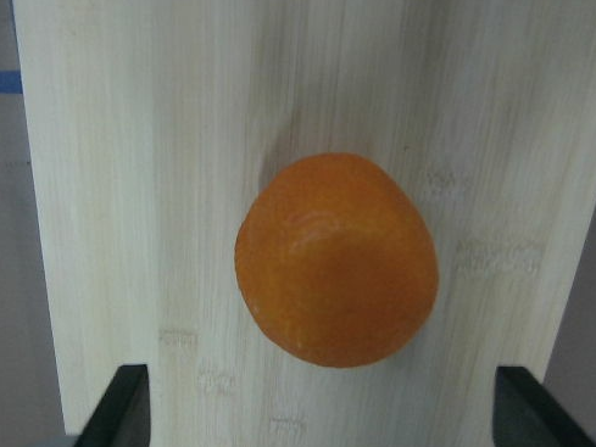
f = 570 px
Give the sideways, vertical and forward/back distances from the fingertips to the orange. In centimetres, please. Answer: right: 0.8 cm / up: 2.8 cm / forward: 2.7 cm
